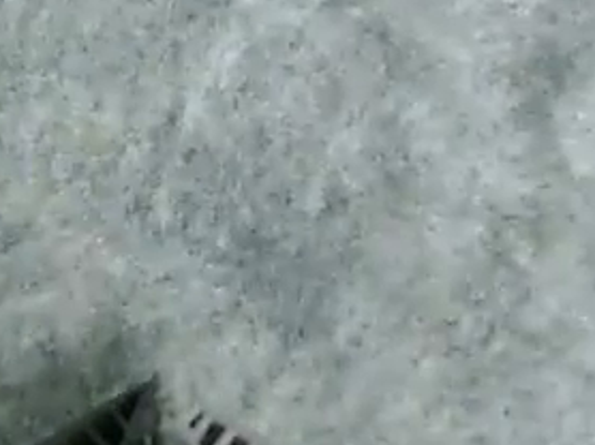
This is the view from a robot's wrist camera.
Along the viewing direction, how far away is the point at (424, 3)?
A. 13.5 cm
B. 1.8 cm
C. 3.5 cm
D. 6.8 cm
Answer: A
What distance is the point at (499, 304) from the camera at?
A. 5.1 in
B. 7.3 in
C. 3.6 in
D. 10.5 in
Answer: A
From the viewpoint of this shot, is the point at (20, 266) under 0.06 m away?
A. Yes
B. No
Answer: B
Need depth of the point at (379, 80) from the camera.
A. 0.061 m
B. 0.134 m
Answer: B
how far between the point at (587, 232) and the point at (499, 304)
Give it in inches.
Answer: 0.6 in
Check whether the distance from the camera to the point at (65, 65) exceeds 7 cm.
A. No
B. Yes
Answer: B
